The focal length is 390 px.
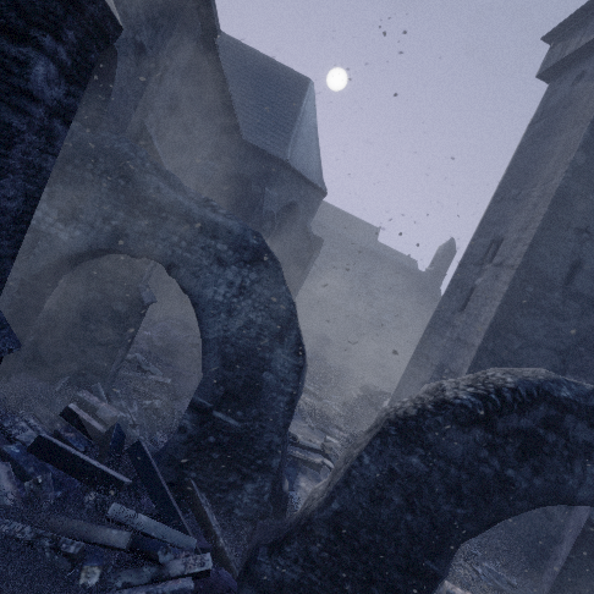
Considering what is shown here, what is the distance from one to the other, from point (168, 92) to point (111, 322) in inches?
172

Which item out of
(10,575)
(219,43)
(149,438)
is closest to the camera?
(10,575)

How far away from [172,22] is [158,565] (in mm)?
7502

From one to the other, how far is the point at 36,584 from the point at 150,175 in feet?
15.4

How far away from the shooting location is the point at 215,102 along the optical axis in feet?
36.2

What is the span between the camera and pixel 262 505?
18.2ft

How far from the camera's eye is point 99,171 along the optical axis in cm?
537

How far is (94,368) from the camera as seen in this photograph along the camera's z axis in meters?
7.03

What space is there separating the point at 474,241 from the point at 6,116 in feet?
44.4

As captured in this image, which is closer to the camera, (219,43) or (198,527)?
(198,527)

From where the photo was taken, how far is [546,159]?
11.5 m

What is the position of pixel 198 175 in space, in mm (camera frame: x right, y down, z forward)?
(-3390, -4191, 13044)

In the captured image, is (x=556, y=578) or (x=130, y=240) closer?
(x=130, y=240)

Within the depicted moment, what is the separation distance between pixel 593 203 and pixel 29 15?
12.6 m

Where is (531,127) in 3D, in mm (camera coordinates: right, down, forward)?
(7921, -5793, 13284)

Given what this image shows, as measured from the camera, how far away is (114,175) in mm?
5389

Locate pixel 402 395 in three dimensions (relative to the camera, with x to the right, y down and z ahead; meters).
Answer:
(3.48, 3.22, 13.35)

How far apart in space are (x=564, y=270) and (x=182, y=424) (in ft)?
34.0

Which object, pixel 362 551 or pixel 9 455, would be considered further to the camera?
pixel 9 455

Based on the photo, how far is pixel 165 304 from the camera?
1363 centimetres

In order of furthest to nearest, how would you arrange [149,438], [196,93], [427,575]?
[196,93] > [149,438] > [427,575]

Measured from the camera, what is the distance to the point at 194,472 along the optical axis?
18.2 ft

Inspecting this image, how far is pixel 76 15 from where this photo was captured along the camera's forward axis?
2641 millimetres
